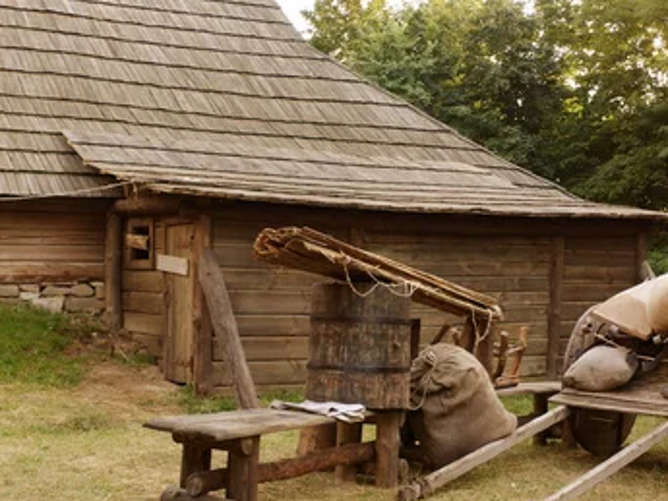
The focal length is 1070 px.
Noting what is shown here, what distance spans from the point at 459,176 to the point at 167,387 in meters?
5.19

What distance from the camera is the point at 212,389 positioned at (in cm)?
1068

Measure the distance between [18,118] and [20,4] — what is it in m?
3.11

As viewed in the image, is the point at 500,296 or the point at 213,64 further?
the point at 213,64

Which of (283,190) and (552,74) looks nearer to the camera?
(283,190)

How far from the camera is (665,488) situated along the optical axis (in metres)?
7.17

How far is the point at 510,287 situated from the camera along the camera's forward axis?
12952 mm

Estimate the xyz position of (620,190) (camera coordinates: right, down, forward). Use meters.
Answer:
(6.16, -1.29, 22.80)

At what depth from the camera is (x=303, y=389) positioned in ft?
36.7

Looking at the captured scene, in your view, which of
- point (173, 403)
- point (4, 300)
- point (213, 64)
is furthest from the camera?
point (213, 64)

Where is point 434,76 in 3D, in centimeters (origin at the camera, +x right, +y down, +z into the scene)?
(227, -393, 2410)

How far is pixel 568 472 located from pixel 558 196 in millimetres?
7121

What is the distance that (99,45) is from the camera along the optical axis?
49.7 ft

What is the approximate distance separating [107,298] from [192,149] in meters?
2.06

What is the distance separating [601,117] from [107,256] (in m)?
15.1

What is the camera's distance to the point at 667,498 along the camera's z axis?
6.87m

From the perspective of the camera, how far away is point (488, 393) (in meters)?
7.23

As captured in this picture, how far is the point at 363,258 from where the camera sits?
271 inches

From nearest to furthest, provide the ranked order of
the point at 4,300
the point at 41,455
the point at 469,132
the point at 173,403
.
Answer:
the point at 41,455 → the point at 173,403 → the point at 4,300 → the point at 469,132

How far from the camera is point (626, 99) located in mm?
24479

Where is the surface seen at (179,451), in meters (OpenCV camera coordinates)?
(-1.21, 1.57, 8.34)

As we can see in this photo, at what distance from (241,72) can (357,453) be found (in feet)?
31.4
